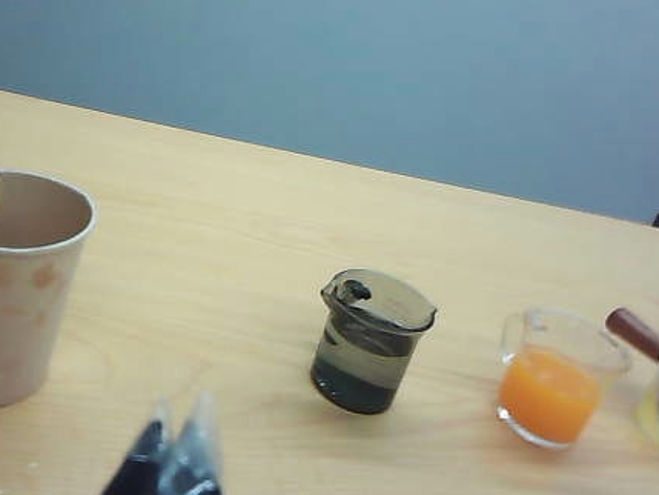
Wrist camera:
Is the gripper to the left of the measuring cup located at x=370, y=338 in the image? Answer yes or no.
Yes.
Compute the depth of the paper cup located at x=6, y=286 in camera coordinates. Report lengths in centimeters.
29.7 centimeters.
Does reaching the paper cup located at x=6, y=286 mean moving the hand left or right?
Left.
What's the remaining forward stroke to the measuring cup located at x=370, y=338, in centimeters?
21.7 centimeters.
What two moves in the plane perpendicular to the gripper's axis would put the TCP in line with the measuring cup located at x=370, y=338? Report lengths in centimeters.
Right by 7.8 centimeters, then down by 17.8 centimeters.
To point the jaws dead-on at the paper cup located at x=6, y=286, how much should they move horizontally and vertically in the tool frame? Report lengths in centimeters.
Left by 9.0 centimeters, then down by 10.7 centimeters.
